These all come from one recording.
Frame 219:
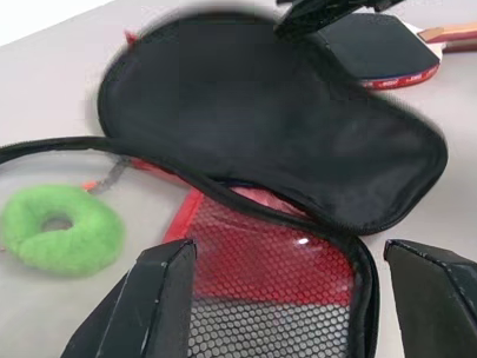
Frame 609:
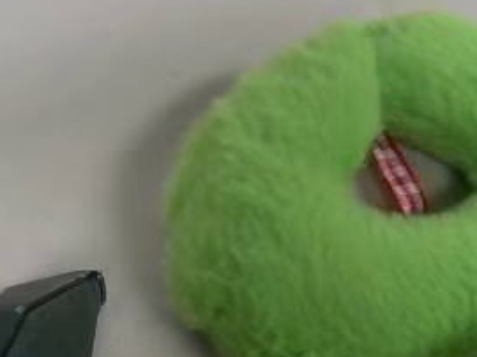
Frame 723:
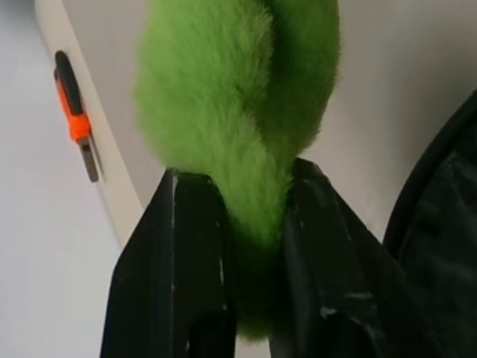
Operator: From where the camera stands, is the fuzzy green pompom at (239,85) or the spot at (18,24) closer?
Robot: the fuzzy green pompom at (239,85)
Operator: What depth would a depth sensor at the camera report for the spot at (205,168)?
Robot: Close to 7.8cm.
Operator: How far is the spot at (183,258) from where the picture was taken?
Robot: About 6.6cm.
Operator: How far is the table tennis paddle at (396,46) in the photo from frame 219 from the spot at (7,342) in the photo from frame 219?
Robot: It comes to 41.3cm.
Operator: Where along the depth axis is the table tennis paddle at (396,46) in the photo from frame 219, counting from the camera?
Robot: Maybe 46.0cm.
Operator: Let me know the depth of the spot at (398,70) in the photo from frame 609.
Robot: I'd say 10.7cm.
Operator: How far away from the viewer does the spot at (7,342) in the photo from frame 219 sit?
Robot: Somewhere near 21.8cm.
